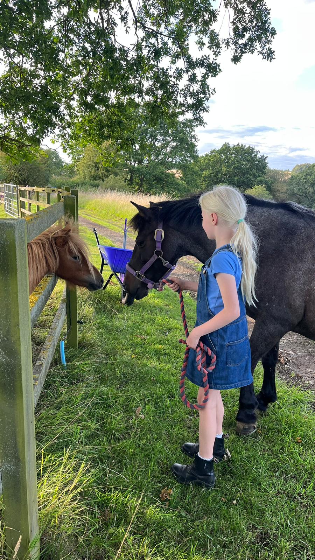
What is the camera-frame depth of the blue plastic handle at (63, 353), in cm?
291.0
